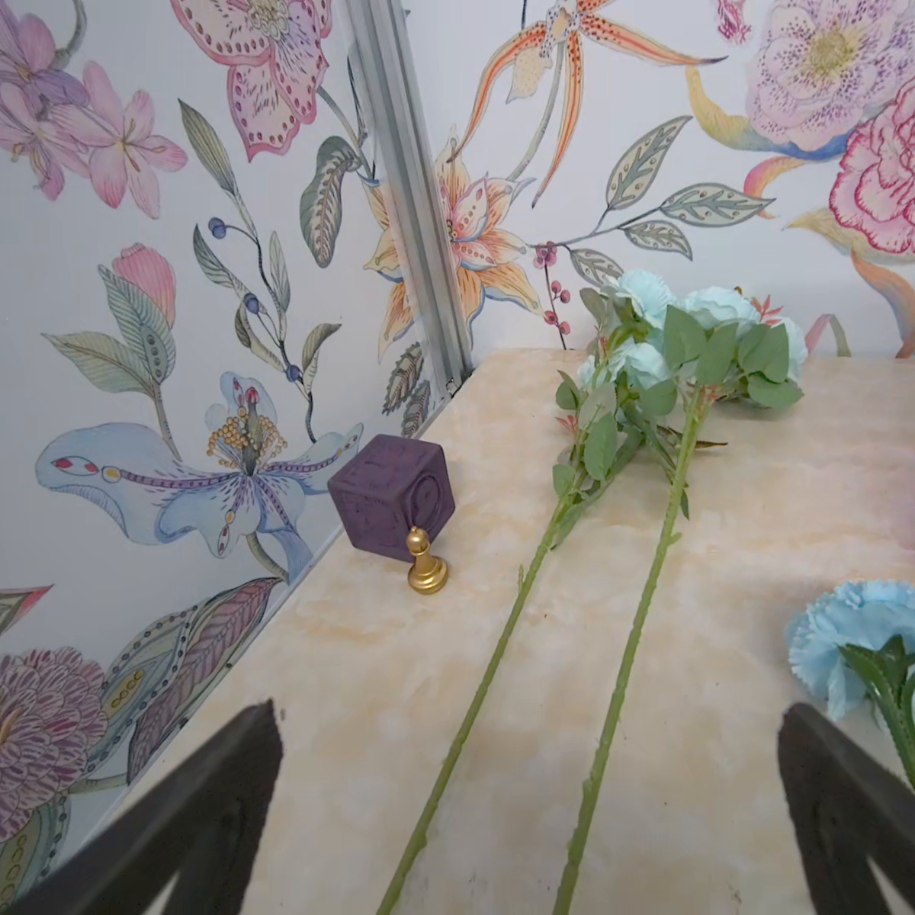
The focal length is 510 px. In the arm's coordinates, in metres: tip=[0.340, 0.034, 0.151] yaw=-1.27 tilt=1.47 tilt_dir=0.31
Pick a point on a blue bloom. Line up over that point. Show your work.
Blue bloom: pixel (869, 611)
Where the gripper would land: below the picture
Offset right in the picture ≈ 0.126 m
Offset up in the picture ≈ 0.086 m
Picture right, in the arm's axes = (cos(yaw), sin(yaw)) = (cos(-1.27), sin(-1.27)) = (0.296, -0.955)
Picture up, in the arm's axes = (-sin(yaw), cos(yaw)) = (0.955, 0.296)
Move = offset right · picture right + offset up · picture up = 0.126 · (0.296, -0.955) + 0.086 · (0.955, 0.296) = (0.119, -0.095) m
Goal = tip + move = (0.340, 0.034) + (0.119, -0.095) = (0.459, -0.061) m
Length of the move = √(0.119² + (-0.095)²) = 0.152 m
Already lined up (within 0.02 m)? 0.152 ≥ 0.02, so no
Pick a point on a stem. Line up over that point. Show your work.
Stem: pixel (697, 408)
Where the gripper would land: below the picture
Offset right in the picture ≈ 0.104 m
Offset up in the picture ≈ 0.253 m
Picture right, in the arm's axes = (cos(yaw), sin(yaw)) = (cos(-1.27), sin(-1.27)) = (0.296, -0.955)
Picture up, in the arm's axes = (-sin(yaw), cos(yaw)) = (0.955, 0.296)
Move = offset right · picture right + offset up · picture up = 0.104 · (0.296, -0.955) + 0.253 · (0.955, 0.296) = (0.272, -0.024) m
Goal = tip + move = (0.340, 0.034) + (0.272, -0.024) = (0.612, 0.010) m
Length of the move = √(0.272² + (-0.024)²) = 0.273 m
Already lined up (within 0.02 m)? 0.273 ≥ 0.02, so no
